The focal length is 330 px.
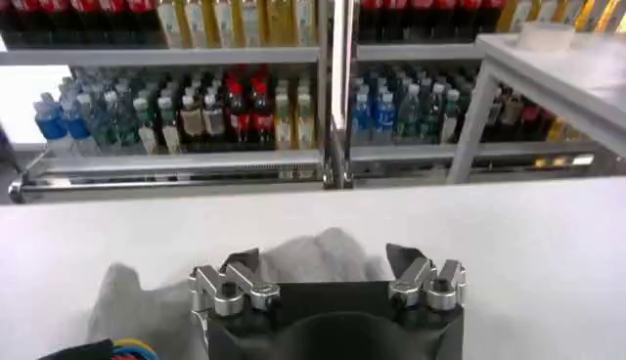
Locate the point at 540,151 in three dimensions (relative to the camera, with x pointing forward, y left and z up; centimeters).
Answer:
(105.7, -73.6, 11.6)

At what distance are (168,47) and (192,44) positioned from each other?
6.5cm

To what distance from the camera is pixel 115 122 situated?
986 mm

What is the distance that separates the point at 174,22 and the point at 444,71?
887 mm

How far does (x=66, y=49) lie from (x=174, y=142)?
1.178 feet

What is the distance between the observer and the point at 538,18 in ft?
3.054

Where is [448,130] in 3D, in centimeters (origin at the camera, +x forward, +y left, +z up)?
(108.8, -44.3, 18.7)

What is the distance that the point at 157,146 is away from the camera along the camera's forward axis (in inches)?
41.22

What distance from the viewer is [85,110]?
0.948 metres

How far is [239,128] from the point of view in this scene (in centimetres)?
102.7

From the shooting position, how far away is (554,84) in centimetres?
55.5

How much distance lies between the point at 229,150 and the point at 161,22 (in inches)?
15.91

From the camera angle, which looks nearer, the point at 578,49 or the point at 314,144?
the point at 578,49

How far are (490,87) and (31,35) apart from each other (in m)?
1.219

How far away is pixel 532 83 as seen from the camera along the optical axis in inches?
25.15

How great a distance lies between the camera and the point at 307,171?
1.041 m

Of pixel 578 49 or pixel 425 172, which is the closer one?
pixel 578 49

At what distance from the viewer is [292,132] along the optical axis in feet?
3.512

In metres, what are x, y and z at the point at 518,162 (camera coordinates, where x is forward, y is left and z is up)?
(1.068, -0.671, 0.078)

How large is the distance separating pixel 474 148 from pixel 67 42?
117.0 cm
